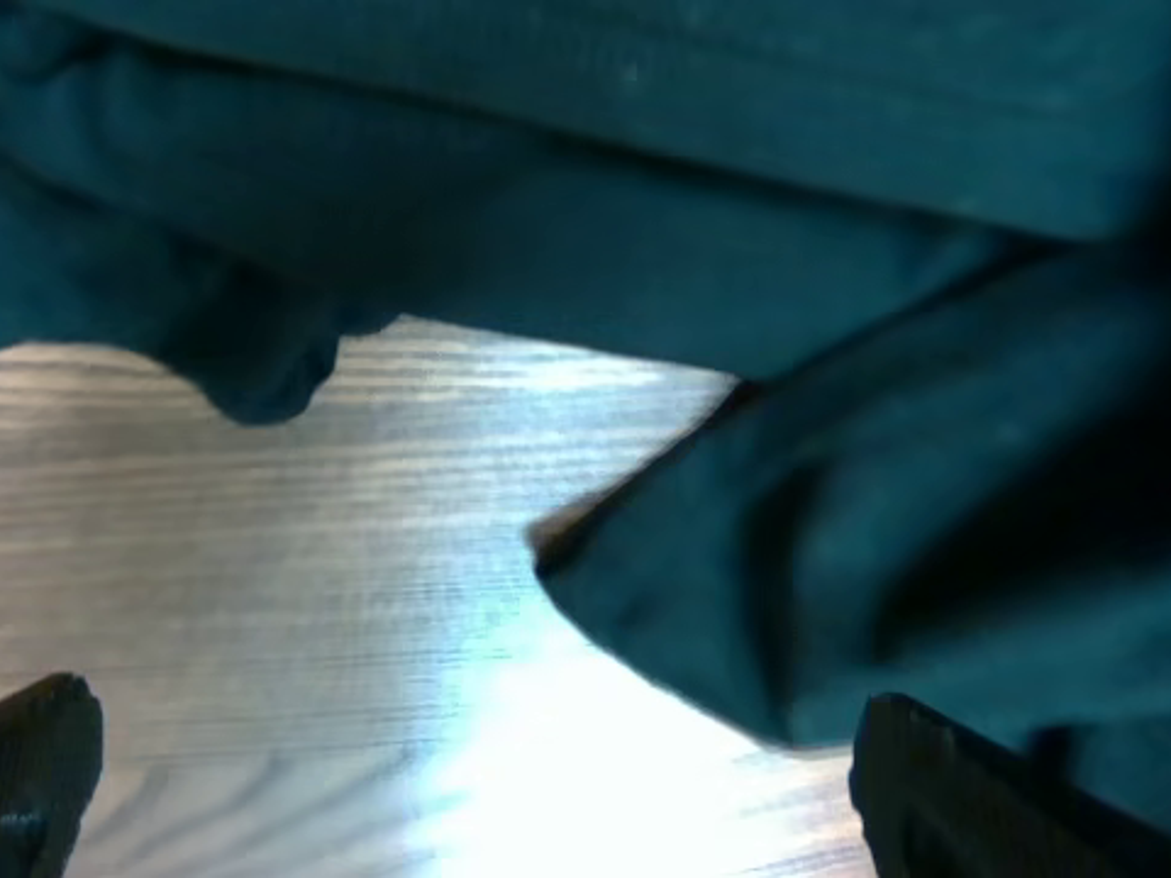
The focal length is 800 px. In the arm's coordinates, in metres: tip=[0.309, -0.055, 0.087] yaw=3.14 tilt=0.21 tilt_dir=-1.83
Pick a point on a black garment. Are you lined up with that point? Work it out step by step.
Black garment: pixel (825, 196)
Where the gripper would land: (458, 486)
Gap right in the image ≈ 0.064 m
Gap up in the image ≈ 0.064 m
Image right, in the arm's axes = (cos(yaw), sin(yaw)) = (cos(3.14), sin(3.14)) = (-1.000, 0.002)
Image up, in the arm's axes = (-sin(yaw), cos(yaw)) = (-0.002, -1.000)
Move = gap right × image right + gap up × image up = 0.064 × (-1.000, 0.002) + 0.064 × (-0.002, -1.000) = (-0.064, -0.064) m
Target = tip + move = (0.309, -0.055) + (-0.064, -0.064) = (0.245, -0.119) m
Length of the move = √((-0.064)² + (-0.064)²) = 0.091 m
Lined up (within 0.02 m)? 0.091 ≥ 0.02, so no
